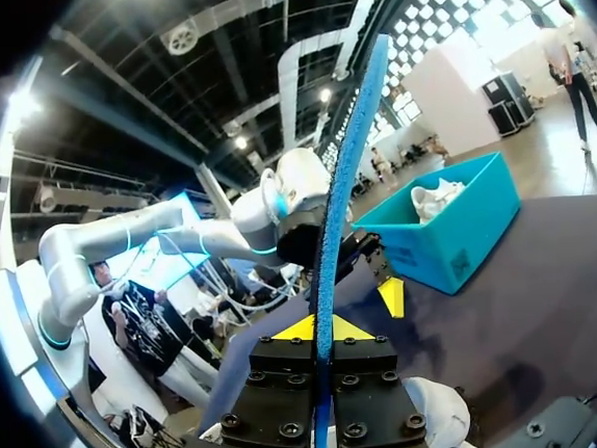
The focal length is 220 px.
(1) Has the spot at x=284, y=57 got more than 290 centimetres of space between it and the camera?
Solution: yes
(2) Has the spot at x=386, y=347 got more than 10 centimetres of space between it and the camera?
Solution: no
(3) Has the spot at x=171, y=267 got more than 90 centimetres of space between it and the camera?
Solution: yes
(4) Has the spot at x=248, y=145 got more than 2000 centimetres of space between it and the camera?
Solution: no
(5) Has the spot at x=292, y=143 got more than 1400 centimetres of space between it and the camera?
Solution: no
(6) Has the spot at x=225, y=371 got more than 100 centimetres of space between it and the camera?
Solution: no
